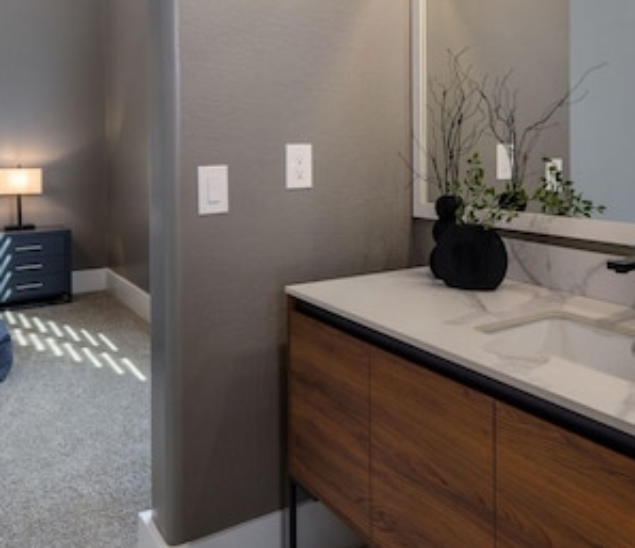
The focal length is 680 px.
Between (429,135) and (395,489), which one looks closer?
(395,489)

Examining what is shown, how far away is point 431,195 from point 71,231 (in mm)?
4207

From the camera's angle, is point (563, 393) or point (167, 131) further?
point (167, 131)

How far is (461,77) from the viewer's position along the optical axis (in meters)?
1.91

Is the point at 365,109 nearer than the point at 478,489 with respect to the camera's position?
No

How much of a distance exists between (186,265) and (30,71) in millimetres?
4416

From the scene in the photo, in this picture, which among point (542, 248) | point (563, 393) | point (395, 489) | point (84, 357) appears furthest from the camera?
point (84, 357)

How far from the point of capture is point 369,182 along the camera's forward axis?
6.71 feet

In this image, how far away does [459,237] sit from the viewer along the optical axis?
1.69 metres

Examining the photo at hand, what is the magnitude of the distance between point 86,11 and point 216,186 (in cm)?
457

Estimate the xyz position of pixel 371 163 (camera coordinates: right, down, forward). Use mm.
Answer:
(172, -345, 2040)

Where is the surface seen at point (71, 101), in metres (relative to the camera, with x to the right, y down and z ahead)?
(-1.98, -1.44, 5.64)

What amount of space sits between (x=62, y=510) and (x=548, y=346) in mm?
1868

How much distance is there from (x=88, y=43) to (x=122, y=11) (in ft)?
1.95

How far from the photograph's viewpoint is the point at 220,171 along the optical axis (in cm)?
180

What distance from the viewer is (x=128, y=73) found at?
16.8ft

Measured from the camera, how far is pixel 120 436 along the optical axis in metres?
3.20

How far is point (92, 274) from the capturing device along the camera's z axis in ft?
19.4

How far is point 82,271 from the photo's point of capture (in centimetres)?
587

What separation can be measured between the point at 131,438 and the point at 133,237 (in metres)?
2.36

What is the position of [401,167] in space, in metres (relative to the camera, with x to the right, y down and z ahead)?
(0.27, -0.34, 2.10)

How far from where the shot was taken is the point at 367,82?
199 cm

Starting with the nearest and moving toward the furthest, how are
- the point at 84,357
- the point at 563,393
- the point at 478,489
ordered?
the point at 563,393 < the point at 478,489 < the point at 84,357
